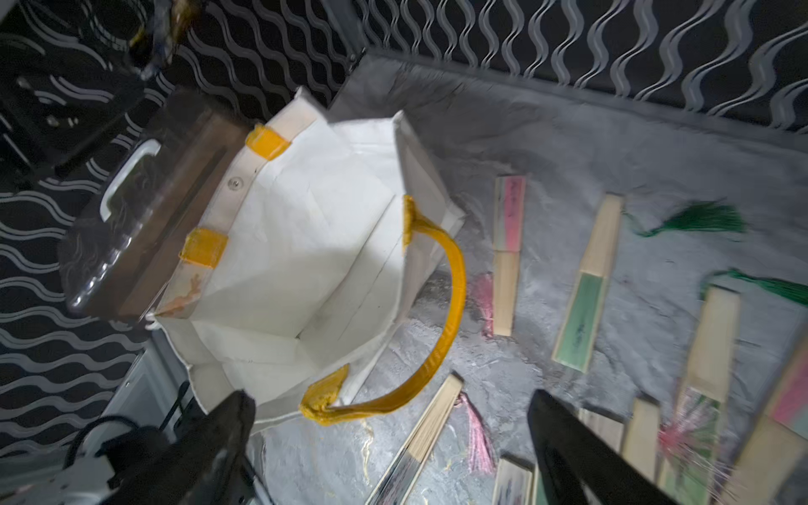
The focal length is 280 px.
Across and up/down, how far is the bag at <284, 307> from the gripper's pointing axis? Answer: 6.3 in to the left, 6.4 in down
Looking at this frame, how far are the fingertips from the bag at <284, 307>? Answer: approximately 13.7 in
